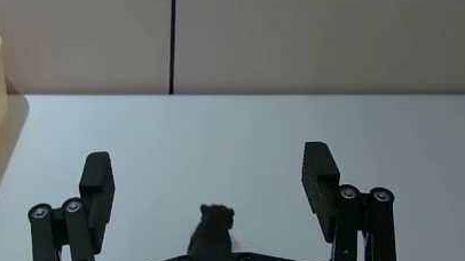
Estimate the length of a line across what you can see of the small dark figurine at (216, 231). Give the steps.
True span ≈ 2.1 cm
Endpoints: (195, 230), (228, 233)
Span in the image = √((228 - 195)² + (233 - 230)²) = 33 px
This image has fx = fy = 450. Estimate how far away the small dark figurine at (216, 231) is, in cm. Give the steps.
Depth = focal length × true span / span in the image = 450 × 2.1 / 33 = 28.6 cm
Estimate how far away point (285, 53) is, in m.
0.454
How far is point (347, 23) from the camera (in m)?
0.438
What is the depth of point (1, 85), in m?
0.384
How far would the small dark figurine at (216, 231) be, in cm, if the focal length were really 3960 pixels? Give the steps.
Depth = focal length × true span / span in the image = 3960 × 2.1 / 33 = 252.0 cm
